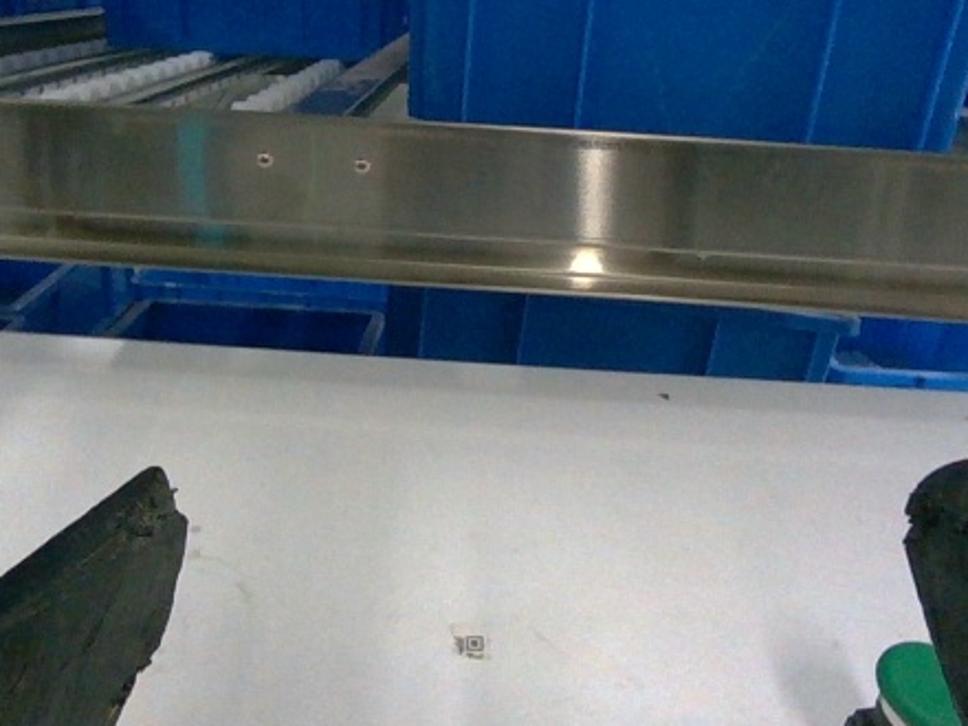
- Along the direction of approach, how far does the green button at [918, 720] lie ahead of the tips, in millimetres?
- 117 mm or so.
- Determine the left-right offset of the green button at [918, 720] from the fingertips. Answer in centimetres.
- 14.3 cm to the right.
